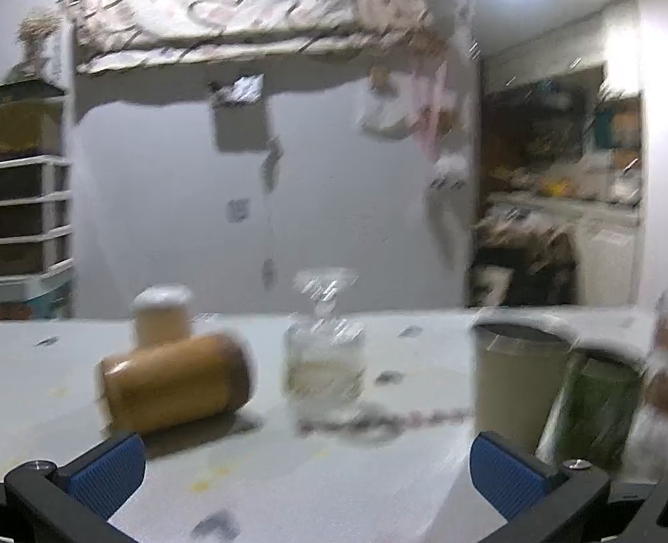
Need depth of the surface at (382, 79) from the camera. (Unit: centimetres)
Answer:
127.5
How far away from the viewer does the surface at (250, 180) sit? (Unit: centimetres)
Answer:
127.3
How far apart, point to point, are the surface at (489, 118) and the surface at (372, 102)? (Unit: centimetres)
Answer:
254.0
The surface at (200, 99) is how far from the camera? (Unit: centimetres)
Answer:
121.0
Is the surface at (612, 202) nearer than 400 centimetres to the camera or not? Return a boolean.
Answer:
true
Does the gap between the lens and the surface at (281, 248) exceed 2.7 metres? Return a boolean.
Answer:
false
